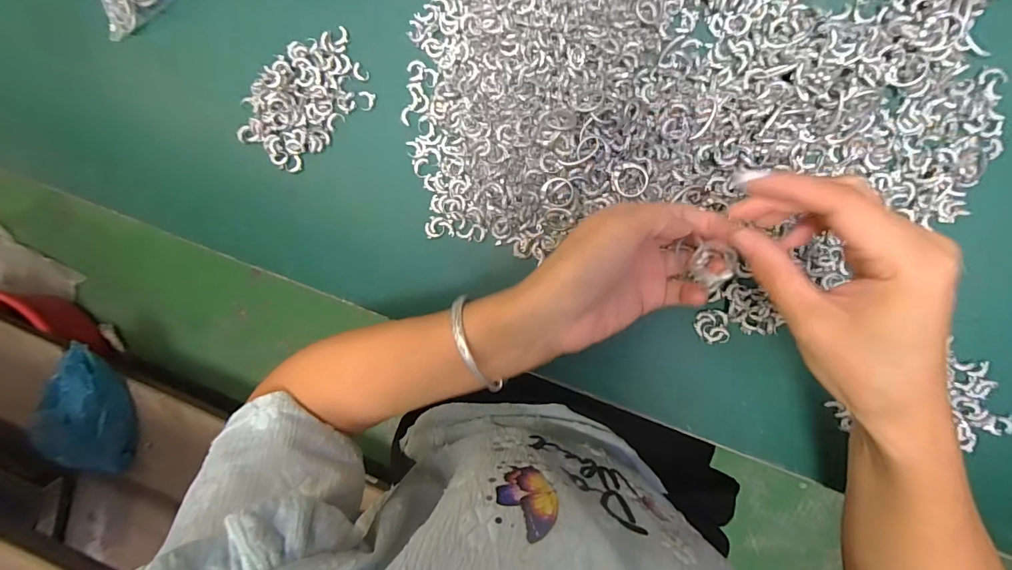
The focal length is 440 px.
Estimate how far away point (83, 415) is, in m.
0.861
